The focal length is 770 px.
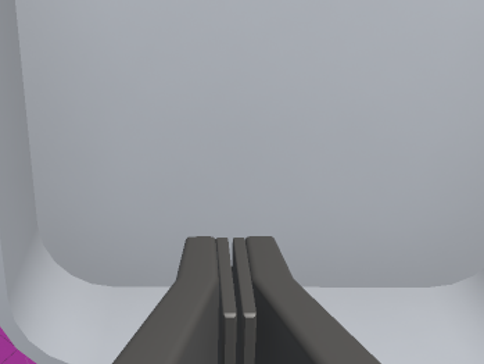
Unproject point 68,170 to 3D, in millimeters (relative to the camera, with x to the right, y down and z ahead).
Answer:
(-72, -5, 315)

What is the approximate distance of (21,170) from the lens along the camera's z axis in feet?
0.970

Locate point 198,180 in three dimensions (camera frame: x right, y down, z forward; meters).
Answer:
(-0.018, -0.001, 0.320)

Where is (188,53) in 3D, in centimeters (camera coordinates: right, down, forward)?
(-2.1, -4.9, 29.7)

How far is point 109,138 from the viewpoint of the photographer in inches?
12.22

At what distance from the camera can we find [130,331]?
1.019 ft

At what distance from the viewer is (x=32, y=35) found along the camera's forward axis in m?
0.291

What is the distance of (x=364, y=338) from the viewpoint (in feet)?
1.023

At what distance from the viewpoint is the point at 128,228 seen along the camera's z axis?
32.8 centimetres

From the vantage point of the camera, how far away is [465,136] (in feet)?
1.043

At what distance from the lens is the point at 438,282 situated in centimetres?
34.7

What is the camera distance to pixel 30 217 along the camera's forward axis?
31.0 centimetres
